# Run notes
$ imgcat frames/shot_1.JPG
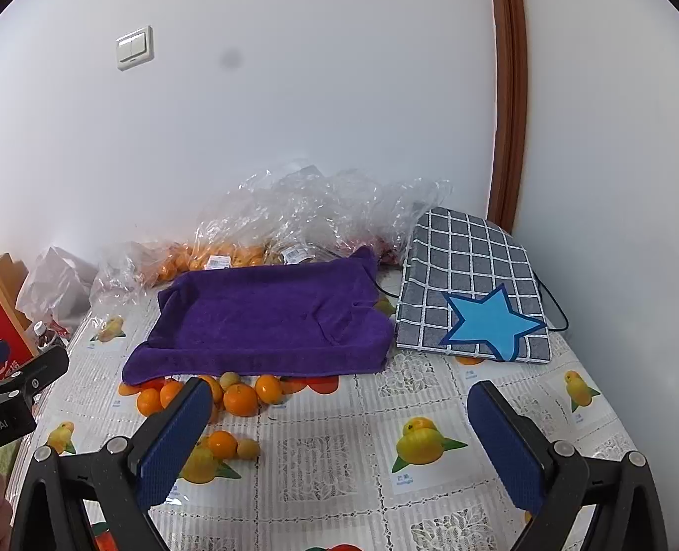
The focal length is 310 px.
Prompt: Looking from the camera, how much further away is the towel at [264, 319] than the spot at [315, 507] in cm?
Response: approx. 23.5 centimeters

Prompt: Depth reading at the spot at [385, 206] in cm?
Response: approx. 50.6 centimeters

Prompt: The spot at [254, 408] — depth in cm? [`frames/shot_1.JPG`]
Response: approx. 32.4 centimeters

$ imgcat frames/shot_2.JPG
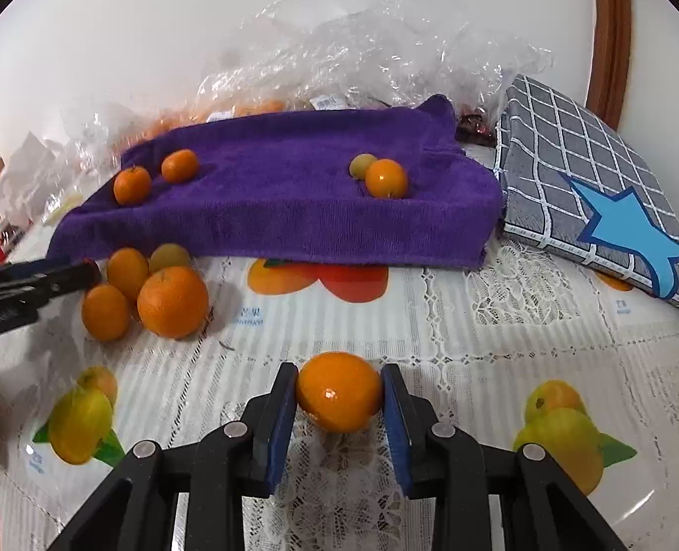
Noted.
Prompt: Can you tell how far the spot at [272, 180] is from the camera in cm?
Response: approx. 25.9 centimeters

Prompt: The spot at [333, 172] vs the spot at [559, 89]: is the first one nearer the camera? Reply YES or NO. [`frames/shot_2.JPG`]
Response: YES

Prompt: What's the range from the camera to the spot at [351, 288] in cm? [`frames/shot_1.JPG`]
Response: approx. 51.3 centimeters

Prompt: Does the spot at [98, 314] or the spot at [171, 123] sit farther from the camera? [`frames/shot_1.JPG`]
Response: the spot at [171, 123]

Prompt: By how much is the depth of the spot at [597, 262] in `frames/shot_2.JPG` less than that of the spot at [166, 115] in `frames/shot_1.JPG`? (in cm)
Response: 35.4 centimeters

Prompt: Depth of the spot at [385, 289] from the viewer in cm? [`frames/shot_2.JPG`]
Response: approx. 16.8 centimeters

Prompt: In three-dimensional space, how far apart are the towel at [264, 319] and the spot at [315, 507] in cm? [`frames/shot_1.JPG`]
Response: approx. 29.7 centimeters

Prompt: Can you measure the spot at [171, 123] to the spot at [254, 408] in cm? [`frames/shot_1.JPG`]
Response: approx. 58.8 centimeters

